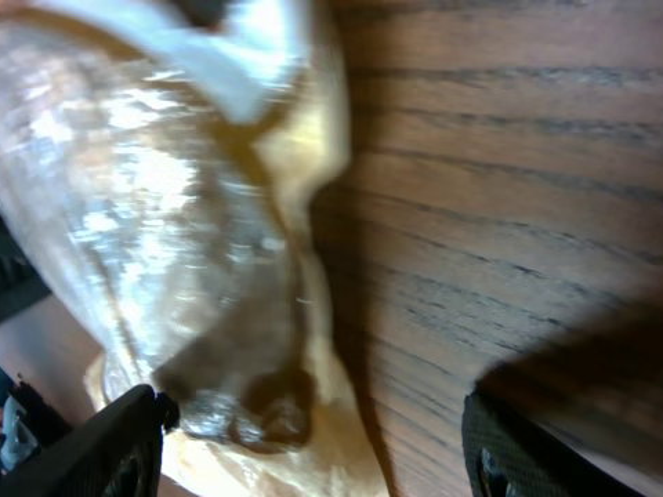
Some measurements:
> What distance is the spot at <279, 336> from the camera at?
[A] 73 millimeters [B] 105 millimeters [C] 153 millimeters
B
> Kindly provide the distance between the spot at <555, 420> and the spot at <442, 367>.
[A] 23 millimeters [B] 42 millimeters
A
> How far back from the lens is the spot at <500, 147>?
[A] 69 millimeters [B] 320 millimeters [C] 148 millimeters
A
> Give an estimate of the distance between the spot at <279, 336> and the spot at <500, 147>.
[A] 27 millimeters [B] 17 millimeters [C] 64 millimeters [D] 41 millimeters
C
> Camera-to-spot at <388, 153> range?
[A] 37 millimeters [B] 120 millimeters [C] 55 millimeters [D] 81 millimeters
D
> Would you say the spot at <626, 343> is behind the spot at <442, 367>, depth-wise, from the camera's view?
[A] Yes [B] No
B
